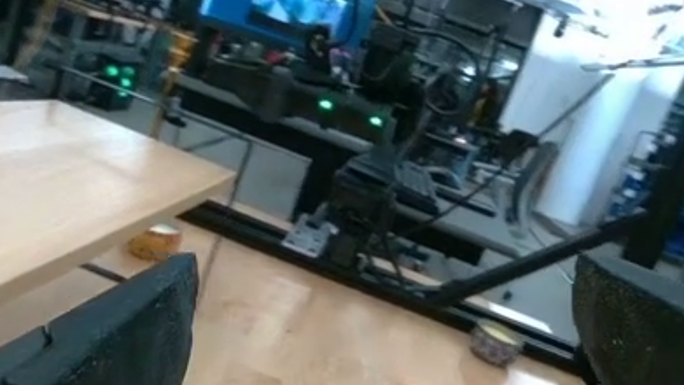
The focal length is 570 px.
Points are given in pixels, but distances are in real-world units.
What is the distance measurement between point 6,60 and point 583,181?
4.953 metres

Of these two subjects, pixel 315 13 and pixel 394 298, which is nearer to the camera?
pixel 394 298

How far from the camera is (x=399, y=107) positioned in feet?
2.209

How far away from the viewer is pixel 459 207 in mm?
1347

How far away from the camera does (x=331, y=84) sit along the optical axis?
63.0cm

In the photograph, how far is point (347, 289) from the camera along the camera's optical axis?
77.4 centimetres

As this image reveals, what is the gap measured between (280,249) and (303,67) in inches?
10.95

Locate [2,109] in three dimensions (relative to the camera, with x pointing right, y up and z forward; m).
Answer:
(-0.278, 0.068, 0.451)

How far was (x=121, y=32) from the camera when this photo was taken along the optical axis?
5.158 meters

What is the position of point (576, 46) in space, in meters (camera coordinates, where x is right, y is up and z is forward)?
(2.077, 1.300, 5.015)

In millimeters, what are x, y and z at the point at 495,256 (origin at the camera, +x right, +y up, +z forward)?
(296, -122, 1105)

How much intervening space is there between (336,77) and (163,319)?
1.862 feet

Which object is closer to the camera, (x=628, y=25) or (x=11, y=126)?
(x=11, y=126)

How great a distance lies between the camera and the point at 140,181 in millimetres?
407

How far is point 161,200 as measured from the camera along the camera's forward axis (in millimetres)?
387

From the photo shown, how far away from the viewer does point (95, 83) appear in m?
4.781

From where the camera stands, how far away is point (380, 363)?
1.995 ft

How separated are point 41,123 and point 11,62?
4.636 meters

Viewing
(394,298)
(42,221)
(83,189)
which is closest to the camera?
(42,221)

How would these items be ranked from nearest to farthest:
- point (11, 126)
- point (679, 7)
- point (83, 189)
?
point (83, 189), point (11, 126), point (679, 7)

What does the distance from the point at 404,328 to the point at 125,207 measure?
46.1 cm

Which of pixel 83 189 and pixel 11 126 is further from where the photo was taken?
pixel 11 126

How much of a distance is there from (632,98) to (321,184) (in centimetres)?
467.3
